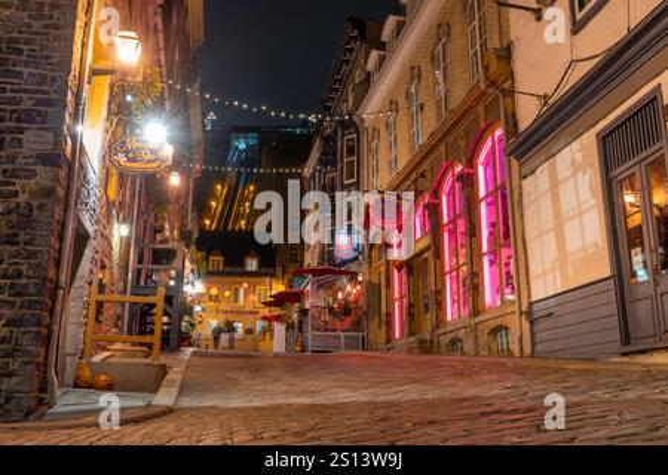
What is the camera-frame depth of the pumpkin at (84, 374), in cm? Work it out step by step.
Opposite edges: (86, 360), (81, 388)
Physical size across the line of sight ≈ 39.2 cm
Apparent size = √((86 - 81)² + (388 - 360)²) = 28 px
Focal length ≈ 630 px
Depth = focal length × physical size / apparent size = 630 × 39.2 / 28 = 882.0 cm
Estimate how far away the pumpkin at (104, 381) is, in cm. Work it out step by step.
Opposite edges: (92, 382), (113, 382)
Physical size across the line of sight ≈ 28.9 cm
Apparent size = 113 - 92 = 21 px
Depth = focal length × physical size / apparent size = 630 × 28.9 / 21 = 867.0 cm
